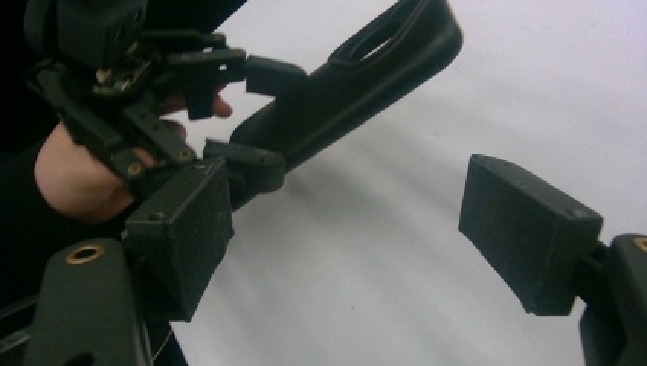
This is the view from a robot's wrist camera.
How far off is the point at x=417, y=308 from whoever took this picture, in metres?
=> Maybe 0.194 m.
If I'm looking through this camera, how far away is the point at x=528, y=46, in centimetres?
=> 25.6 cm.
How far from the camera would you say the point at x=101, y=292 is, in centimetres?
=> Around 5.8 cm.
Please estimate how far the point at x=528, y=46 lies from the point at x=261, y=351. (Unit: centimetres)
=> Roughly 29.9 cm.
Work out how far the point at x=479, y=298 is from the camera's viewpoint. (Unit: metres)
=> It's 0.183 m away.
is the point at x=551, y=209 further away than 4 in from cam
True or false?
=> false
